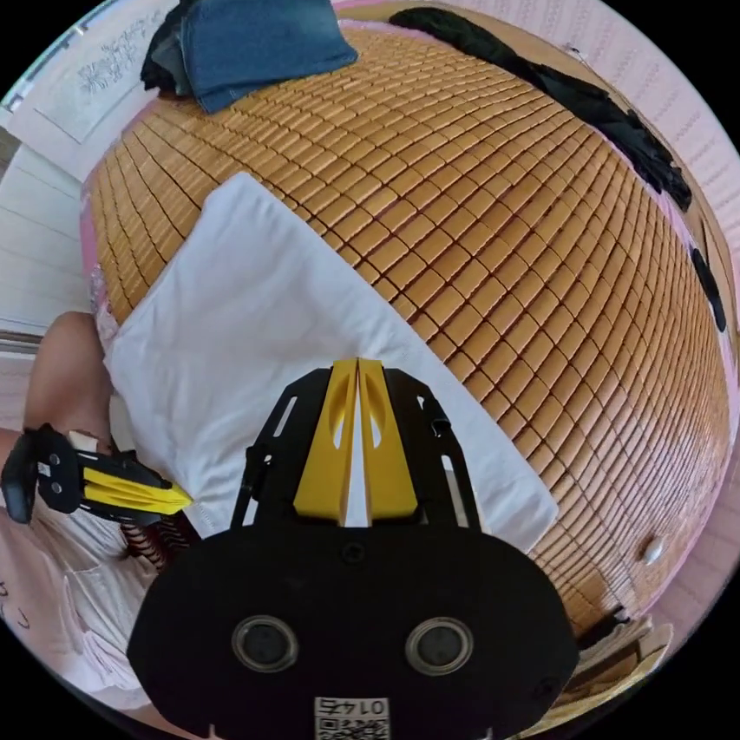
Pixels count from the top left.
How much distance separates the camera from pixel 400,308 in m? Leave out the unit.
0.218

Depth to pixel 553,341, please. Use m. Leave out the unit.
0.210

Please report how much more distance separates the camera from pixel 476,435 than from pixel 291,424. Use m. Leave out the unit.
0.116

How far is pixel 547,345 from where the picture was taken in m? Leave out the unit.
0.210

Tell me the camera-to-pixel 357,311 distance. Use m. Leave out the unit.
0.207

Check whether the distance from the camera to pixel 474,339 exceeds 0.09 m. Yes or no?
yes

